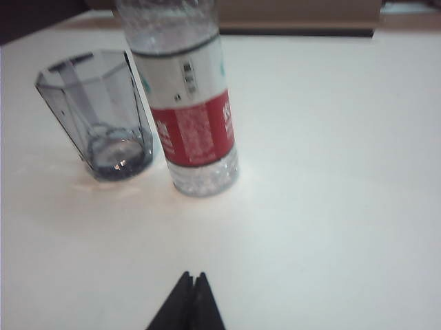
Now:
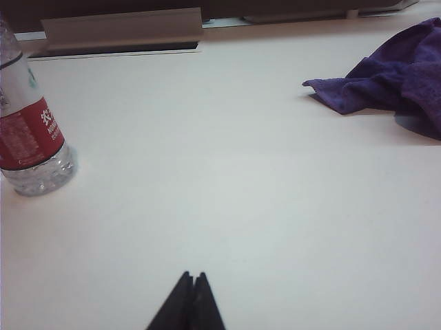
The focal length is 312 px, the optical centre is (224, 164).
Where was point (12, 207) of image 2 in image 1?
[170, 205]
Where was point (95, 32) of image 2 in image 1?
[253, 11]
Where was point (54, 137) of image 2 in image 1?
[228, 136]
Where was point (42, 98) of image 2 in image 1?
[226, 89]
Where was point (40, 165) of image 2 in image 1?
[208, 165]
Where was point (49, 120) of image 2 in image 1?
[228, 116]
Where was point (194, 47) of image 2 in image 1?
[370, 36]
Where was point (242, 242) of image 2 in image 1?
out of view
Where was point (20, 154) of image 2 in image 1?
[193, 151]
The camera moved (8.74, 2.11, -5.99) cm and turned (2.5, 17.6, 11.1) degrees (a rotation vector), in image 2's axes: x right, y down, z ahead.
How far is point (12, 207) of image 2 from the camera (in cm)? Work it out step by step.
Same point in image 1: (170, 205)
Lens distortion: small
Corrected for the turn = (170, 205) rotated by (-2.5, -17.6, -11.1) degrees = (74, 245)
Shift in x = 74 - 12 = 62 px
Pixels from centre = 74 - 224 = -150 px
Depth = (focal length * move right - pixels from centre * move ahead) / shift = (312 * 8.74 - (-150) * (-5.99)) / 62 = (2726.88 - 898.5) / 62 = 1828.38 / 62 = 29.5 cm
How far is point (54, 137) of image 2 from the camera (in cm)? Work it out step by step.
Same point in image 1: (228, 136)
Lens distortion: small
Corrected for the turn = (228, 136) rotated by (-2.5, -17.6, -11.1) degrees = (126, 158)
Shift in x = 126 - 54 = 72 px
Pixels from centre = 126 - 224 = -98 px
Depth = (focal length * move right - pixels from centre * move ahead) / shift = (312 * 8.74 - (-98) * (-5.99)) / 72 = (2726.88 - 587.02) / 72 = 2139.86 / 72 = 29.7 cm
